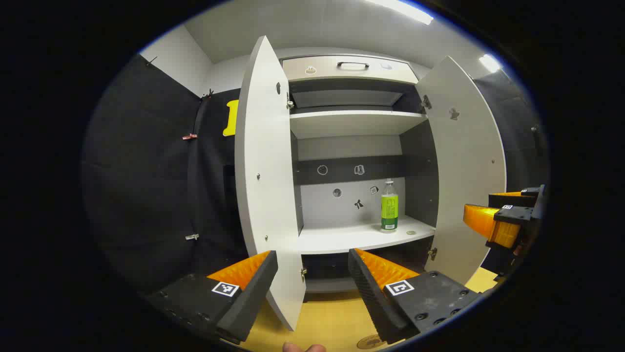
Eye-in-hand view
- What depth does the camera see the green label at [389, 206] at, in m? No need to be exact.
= 0.49
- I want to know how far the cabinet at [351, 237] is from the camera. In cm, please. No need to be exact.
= 51
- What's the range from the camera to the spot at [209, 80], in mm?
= 905
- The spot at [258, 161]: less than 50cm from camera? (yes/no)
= yes
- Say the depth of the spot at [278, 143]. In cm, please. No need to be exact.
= 32
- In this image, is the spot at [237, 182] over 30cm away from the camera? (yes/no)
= no
